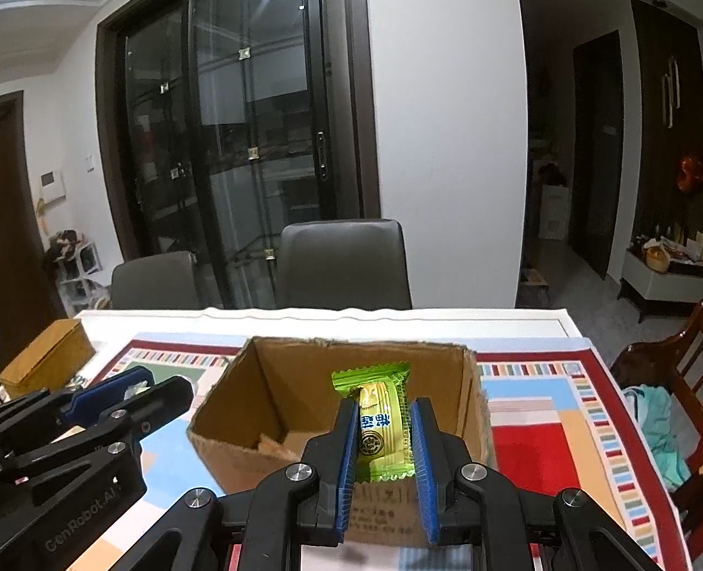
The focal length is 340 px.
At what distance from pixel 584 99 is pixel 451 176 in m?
2.400

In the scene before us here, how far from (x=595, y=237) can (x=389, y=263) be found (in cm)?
251.4

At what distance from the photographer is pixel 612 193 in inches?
78.94

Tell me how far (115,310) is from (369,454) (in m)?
1.057

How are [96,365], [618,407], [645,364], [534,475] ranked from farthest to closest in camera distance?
[96,365]
[645,364]
[618,407]
[534,475]

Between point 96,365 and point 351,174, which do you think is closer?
point 96,365

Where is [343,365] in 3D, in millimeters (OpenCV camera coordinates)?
(-9, 80, 336)

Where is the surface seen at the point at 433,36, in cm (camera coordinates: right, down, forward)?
(27.1, -93.7, 98.2)

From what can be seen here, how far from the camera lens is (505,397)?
1.351 ft

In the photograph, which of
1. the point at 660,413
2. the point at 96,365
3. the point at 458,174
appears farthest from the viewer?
the point at 458,174

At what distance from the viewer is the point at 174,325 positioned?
71.7cm

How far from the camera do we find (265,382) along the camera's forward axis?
1.209 ft

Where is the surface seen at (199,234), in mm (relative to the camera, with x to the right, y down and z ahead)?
(-835, -290, 1712)

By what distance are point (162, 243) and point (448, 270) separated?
1.621 meters

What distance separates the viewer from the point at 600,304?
185.7 cm

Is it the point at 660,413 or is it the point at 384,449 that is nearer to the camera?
the point at 384,449

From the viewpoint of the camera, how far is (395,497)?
0.197 m

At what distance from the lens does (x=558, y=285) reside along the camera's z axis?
2.161 metres

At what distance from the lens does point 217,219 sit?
1.636 m

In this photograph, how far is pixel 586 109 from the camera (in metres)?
2.251

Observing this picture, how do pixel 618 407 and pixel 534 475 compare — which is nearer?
pixel 534 475

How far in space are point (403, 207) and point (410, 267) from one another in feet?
0.863

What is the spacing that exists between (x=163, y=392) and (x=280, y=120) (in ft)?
4.790
